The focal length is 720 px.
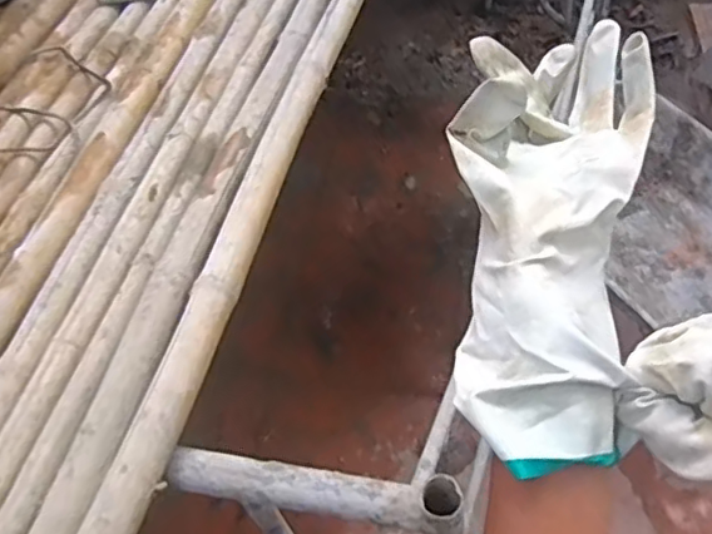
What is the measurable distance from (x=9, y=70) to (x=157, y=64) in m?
0.238

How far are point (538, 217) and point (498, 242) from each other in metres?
0.029

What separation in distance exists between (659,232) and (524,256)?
1631 mm

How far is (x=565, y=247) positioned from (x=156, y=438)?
51.4cm

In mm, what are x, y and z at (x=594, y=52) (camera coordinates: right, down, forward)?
(156, -141, 450)

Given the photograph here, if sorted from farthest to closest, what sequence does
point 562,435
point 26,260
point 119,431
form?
1. point 26,260
2. point 119,431
3. point 562,435

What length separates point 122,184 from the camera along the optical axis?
0.971 m

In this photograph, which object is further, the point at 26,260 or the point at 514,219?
the point at 26,260

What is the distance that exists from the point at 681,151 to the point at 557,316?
5.736 ft

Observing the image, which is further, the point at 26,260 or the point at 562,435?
the point at 26,260

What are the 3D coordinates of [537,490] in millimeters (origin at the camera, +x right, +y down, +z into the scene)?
(91, 110, 364)

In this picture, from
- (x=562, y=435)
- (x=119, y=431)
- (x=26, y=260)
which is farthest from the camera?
(x=26, y=260)

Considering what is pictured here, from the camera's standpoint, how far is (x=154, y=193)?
3.081ft

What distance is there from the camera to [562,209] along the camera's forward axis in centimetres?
38.2

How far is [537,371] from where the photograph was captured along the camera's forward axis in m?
0.354

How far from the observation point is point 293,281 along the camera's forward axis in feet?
7.238

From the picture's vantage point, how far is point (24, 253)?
91.3cm

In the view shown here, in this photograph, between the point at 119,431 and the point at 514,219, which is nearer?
the point at 514,219

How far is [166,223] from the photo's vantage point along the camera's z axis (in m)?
0.914

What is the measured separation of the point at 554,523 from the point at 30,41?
1.133 meters

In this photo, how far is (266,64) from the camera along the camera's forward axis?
1081 mm

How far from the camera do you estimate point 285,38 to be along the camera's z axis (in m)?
1.108

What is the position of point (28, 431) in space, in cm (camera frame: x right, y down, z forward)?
(-33.3, 16.5, 77.4)
